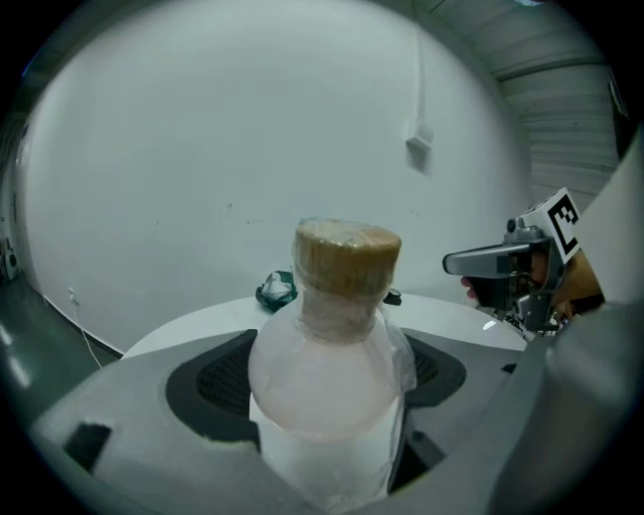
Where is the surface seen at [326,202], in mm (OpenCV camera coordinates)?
(11, -153, 413)

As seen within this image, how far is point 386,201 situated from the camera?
45.0 centimetres

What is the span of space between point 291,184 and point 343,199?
153 mm

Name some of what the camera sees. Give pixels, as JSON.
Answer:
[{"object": "small clear bottle", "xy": [327, 387]}]

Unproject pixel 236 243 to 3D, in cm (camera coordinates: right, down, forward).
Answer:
(-24.1, -3.7, 39.3)

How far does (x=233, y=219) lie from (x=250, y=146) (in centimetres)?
20.1

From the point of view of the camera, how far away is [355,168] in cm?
39.9

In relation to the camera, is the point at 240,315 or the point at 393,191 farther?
the point at 393,191

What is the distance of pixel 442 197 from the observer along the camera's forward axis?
0.49 metres

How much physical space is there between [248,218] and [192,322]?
0.930ft

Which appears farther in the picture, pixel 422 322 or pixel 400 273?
pixel 400 273

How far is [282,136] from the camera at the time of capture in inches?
13.09

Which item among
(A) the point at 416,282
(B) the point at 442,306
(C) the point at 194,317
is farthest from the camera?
(A) the point at 416,282

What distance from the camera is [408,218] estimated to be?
48.3 centimetres

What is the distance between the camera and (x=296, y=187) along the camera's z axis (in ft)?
1.26

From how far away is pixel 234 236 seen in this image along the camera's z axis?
1.267 feet

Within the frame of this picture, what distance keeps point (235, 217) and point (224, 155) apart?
0.17 metres

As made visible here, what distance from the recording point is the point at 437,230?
0.53 metres
